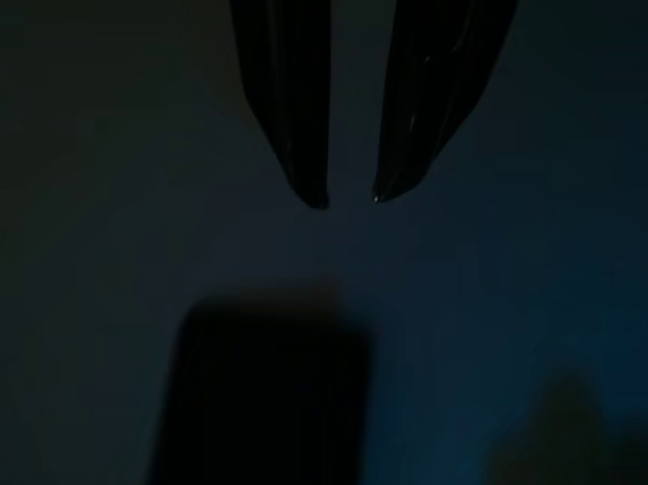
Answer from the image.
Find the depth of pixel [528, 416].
approximately 16.9 centimeters
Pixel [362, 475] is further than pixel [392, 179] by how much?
approximately 6.7 centimeters
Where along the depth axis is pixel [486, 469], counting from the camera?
approximately 16.2 centimeters
